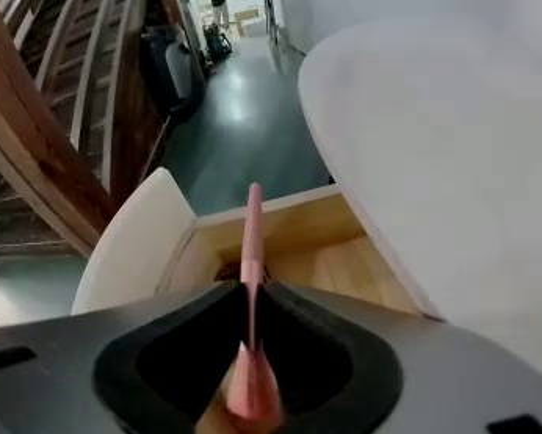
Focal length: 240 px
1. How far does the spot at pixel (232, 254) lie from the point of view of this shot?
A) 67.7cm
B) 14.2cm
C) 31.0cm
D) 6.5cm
C) 31.0cm
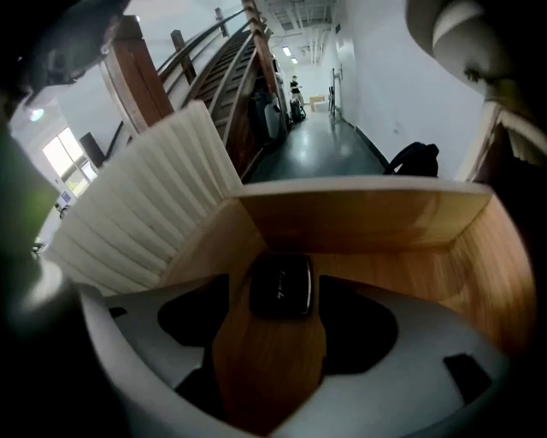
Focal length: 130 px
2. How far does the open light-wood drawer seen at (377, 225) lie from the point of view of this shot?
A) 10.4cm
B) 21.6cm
A) 10.4cm
